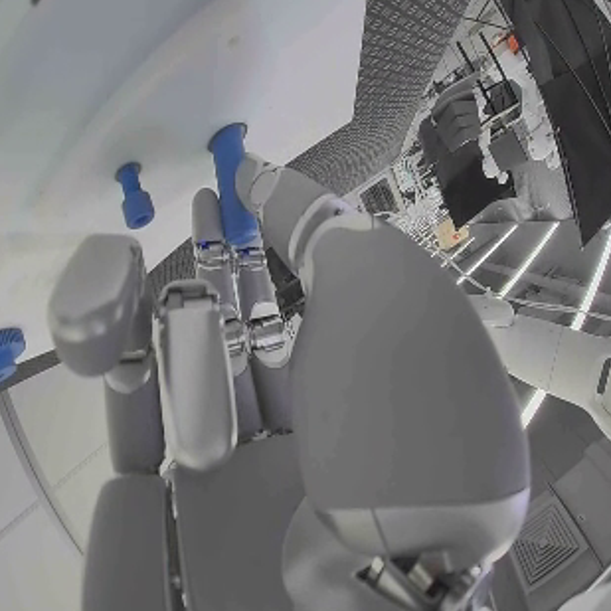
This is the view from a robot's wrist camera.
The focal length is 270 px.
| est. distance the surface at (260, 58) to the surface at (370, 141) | 24 cm. |
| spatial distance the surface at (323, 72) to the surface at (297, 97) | 2 cm. |
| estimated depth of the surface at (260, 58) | 8 cm. |
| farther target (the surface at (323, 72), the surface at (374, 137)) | The surface at (374, 137). |
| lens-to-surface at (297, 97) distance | 12 cm. |
